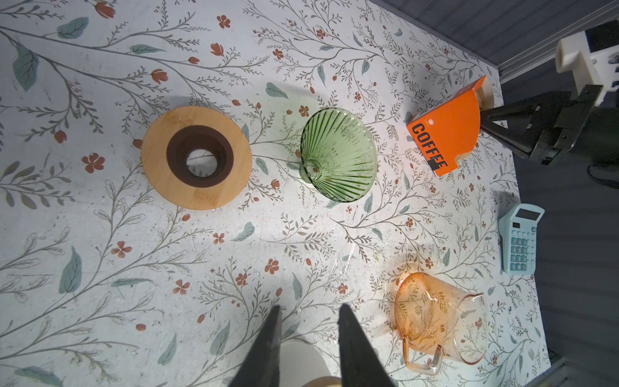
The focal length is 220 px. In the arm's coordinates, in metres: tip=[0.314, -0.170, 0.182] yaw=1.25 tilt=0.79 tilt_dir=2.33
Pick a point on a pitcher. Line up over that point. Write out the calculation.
Pitcher: pixel (441, 323)
Spot straight below the gripper: (242, 273)
Offset right in the picture: about 0.248 m
Offset up in the picture: about -0.066 m
Picture right, in the arm's axes = (cos(yaw), sin(yaw)) = (cos(1.25), sin(1.25)) = (0.315, 0.949)
Picture up, in the arm's axes = (-sin(yaw), cos(yaw)) = (-0.949, 0.315)
Move = offset right * picture right + offset up * picture up = 0.248 * (0.315, 0.949) + (-0.066) * (-0.949, 0.315) = (0.141, 0.215) m
Goal = tip + move = (0.314, -0.170) + (0.141, 0.215) = (0.455, 0.045) m
Length of the move = sqrt(0.141^2 + 0.215^2) = 0.257 m
Already lined up (within 0.02 m)? 0.257 >= 0.02, so no
